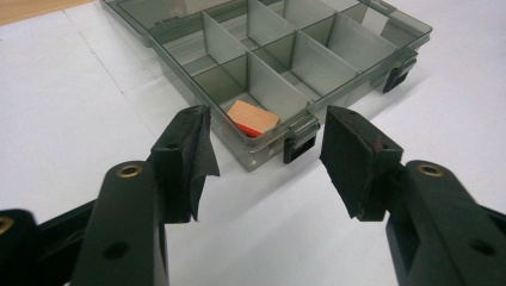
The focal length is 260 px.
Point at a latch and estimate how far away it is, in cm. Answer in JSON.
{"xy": [301, 137], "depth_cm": 16.3}
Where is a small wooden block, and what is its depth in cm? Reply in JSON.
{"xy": [255, 120], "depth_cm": 18.3}
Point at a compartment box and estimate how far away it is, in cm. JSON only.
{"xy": [290, 56], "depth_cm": 22.2}
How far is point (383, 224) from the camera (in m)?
0.16
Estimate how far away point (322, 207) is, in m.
0.17
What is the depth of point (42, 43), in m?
0.24
